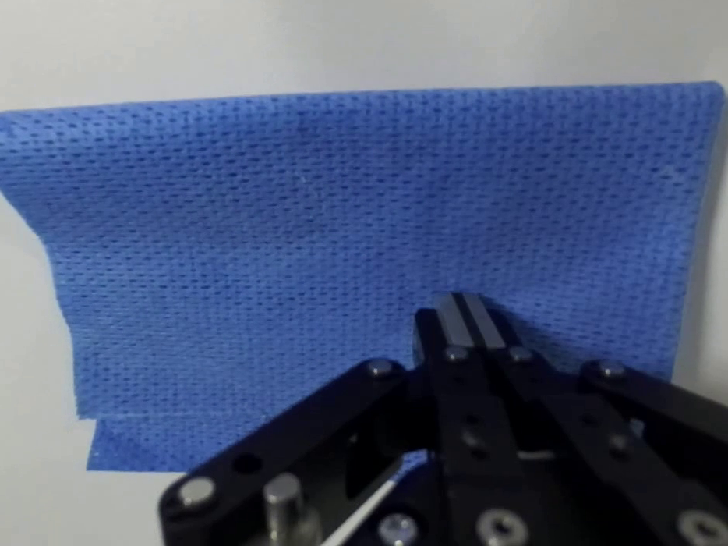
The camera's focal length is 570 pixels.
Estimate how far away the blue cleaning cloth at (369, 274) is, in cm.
17.0
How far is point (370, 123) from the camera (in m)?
0.150
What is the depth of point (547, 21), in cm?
14.5
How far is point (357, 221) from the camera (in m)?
0.162
